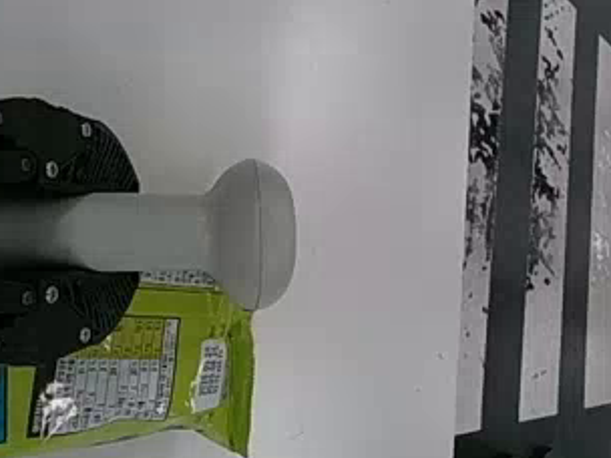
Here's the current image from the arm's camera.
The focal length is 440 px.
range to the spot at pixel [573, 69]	101 in
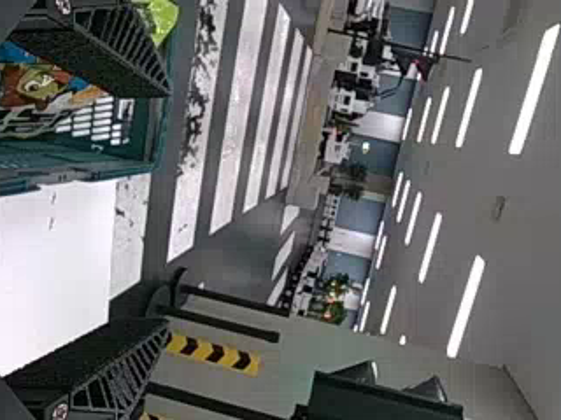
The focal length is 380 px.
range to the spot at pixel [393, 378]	103 in
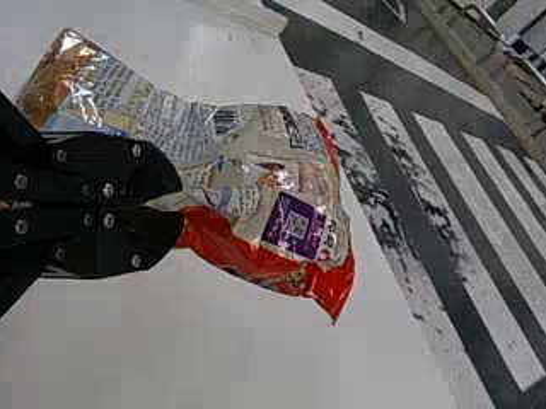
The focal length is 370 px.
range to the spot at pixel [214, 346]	13 in
